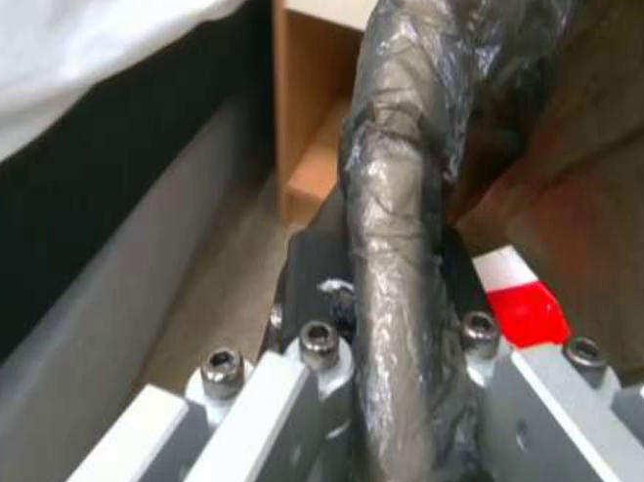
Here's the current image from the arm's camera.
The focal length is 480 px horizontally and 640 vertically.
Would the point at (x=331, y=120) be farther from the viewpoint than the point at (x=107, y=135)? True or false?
True

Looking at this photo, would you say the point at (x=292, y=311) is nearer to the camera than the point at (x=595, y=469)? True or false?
False

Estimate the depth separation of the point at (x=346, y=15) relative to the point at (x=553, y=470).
41.0 centimeters farther.

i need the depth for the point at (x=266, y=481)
7.5 centimeters, roughly.

